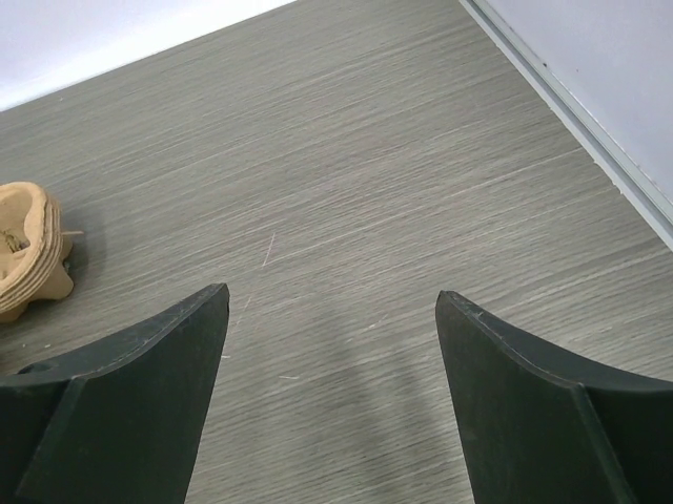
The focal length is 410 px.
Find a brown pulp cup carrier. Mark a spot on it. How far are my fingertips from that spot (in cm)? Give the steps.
Where the fingertips would meet: pixel (330, 301), depth ≈ 14.9 cm
Brown pulp cup carrier: pixel (34, 244), depth ≈ 27.4 cm
Ahead = object depth - fingertip depth = 27.4 - 14.9 = 12.5 cm
Right of the fingertips ≈ -20.2 cm
Down from the fingertips ≈ -2.3 cm
Total distance = √(ahead² + right² + down²) = √(12.5² + (-20.2)² + (-2.3)²) = 23.9 cm
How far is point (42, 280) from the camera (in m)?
0.276
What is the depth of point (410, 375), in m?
0.237
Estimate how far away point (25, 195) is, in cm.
31.0
